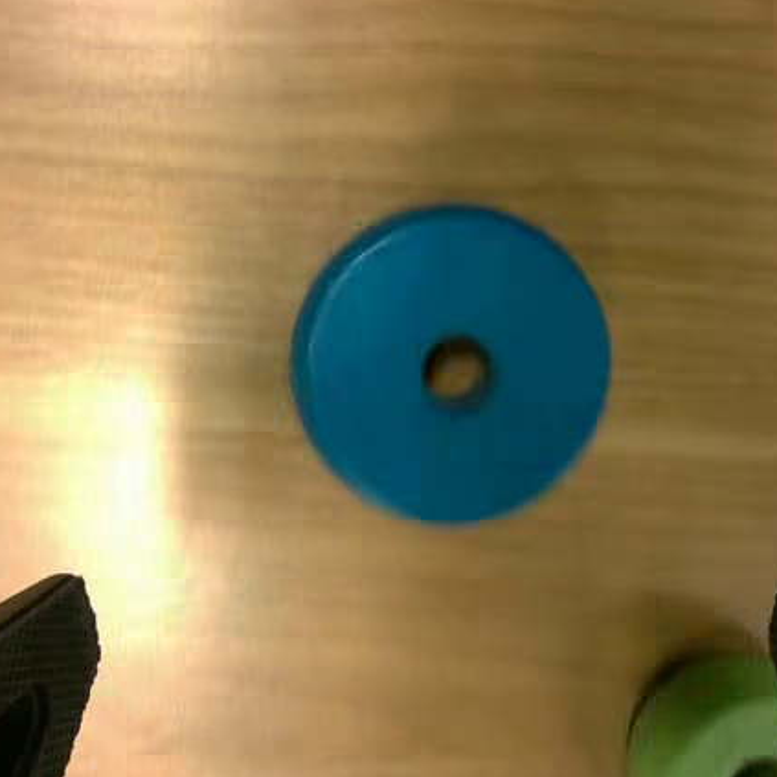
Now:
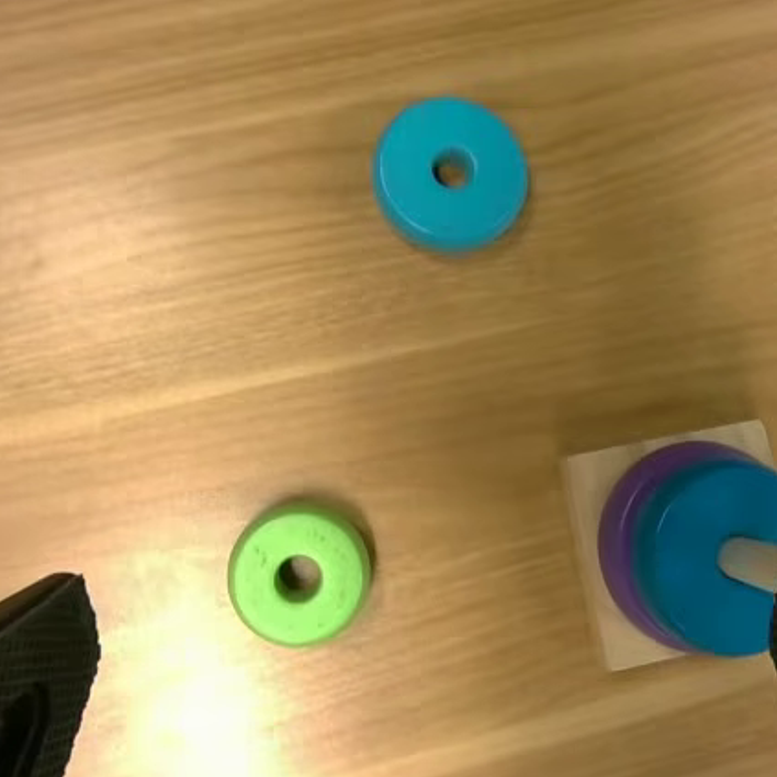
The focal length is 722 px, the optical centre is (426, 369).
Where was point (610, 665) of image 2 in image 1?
out of view
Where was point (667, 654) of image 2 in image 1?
out of view
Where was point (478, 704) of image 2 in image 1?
out of view
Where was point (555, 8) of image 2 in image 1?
out of view
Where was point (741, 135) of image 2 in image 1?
out of view
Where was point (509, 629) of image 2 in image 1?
out of view
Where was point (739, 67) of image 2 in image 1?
out of view
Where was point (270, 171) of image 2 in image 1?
out of view
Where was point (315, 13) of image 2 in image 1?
out of view
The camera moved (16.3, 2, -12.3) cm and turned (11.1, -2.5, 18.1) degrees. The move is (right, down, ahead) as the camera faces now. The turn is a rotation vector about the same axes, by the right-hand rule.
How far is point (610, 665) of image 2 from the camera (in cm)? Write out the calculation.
Same point in image 1: out of view, so can't triangulate
Estimated depth ≈ 27.5 cm
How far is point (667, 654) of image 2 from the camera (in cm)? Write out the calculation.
Same point in image 1: out of view, so can't triangulate
Estimated depth ≈ 27.7 cm
